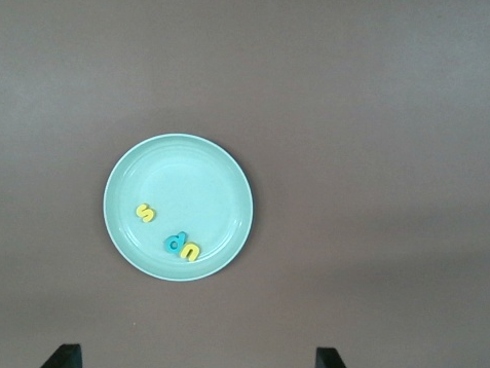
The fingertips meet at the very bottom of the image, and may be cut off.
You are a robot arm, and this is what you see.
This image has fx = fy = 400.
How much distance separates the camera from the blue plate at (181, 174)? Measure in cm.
53.9 cm

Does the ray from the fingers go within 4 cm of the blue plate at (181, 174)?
No

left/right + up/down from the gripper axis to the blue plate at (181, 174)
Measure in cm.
Left by 5.0 cm and up by 6.6 cm

